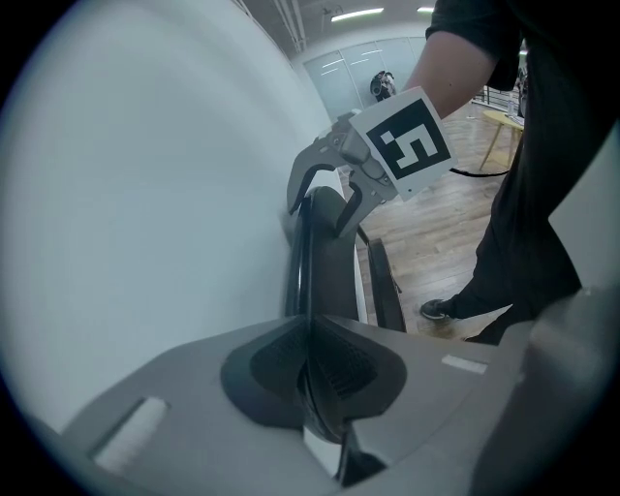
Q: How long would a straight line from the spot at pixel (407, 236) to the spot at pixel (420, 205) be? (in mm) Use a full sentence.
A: The vector from the spot at pixel (407, 236) to the spot at pixel (420, 205) has a length of 381 mm.
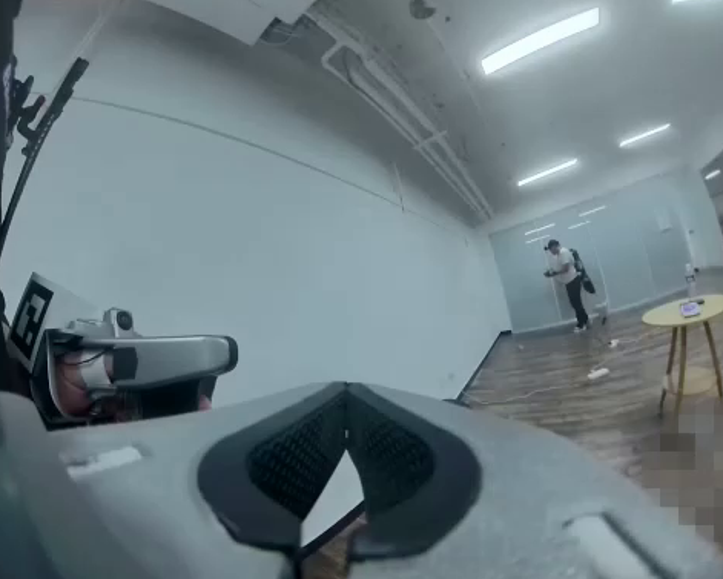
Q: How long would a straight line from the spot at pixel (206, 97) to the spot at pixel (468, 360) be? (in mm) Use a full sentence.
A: The vector from the spot at pixel (206, 97) to the spot at pixel (468, 360) has a length of 3285 mm.
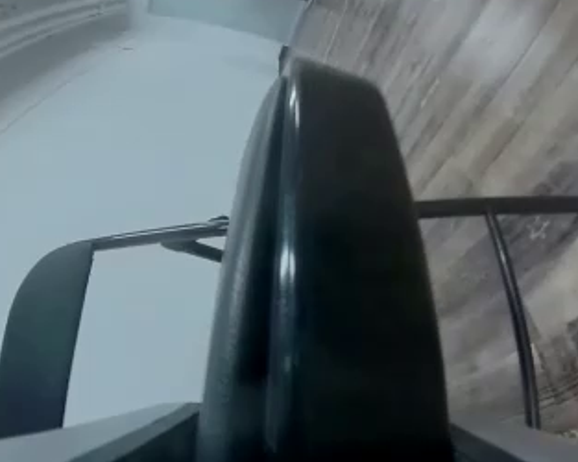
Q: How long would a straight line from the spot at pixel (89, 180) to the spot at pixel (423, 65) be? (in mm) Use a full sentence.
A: The vector from the spot at pixel (89, 180) to the spot at pixel (423, 65) has a length of 1560 mm.
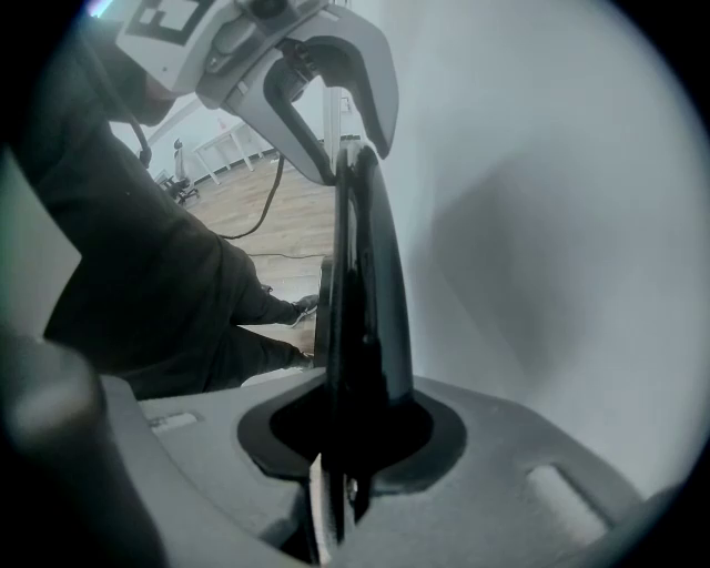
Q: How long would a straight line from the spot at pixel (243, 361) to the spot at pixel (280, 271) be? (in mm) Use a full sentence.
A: The vector from the spot at pixel (243, 361) to the spot at pixel (280, 271) has a length of 1197 mm.
